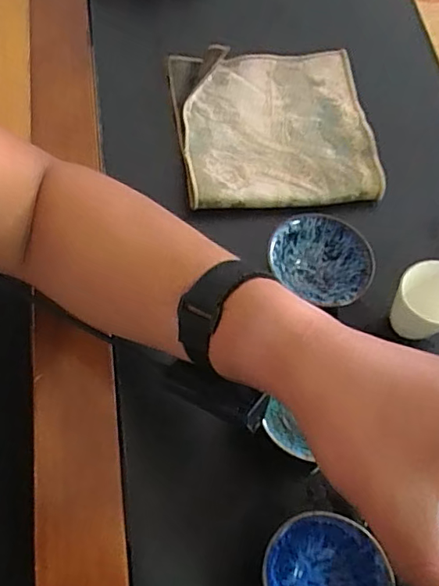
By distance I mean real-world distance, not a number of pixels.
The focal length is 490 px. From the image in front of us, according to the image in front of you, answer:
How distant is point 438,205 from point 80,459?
424mm

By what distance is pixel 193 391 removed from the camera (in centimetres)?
31.8

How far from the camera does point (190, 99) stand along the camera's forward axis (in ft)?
1.77

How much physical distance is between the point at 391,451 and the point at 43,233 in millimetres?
242

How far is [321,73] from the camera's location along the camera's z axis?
1.921 ft

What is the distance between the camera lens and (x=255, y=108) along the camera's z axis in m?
0.55

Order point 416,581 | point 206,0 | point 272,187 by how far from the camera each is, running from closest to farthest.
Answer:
point 416,581 → point 272,187 → point 206,0

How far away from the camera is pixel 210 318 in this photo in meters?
0.27

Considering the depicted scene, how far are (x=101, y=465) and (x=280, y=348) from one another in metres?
0.19

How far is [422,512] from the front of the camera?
212 mm

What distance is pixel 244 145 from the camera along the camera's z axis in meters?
0.53

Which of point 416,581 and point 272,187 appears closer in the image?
point 416,581

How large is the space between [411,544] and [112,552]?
0.20 metres

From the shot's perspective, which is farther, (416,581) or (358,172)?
(358,172)

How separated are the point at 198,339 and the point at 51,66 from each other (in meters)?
0.40

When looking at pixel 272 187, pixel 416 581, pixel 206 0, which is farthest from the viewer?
pixel 206 0

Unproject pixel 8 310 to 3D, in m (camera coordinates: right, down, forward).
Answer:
(-0.260, 0.027, 0.571)

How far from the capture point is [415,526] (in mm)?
212

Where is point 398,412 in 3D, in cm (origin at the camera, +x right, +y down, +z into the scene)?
(7.7, 5.6, 22.2)

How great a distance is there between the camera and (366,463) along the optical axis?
0.22 meters

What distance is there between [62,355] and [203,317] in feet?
0.52

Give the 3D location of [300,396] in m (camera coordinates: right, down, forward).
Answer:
(0.037, 0.054, 0.239)

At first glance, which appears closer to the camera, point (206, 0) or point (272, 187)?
point (272, 187)
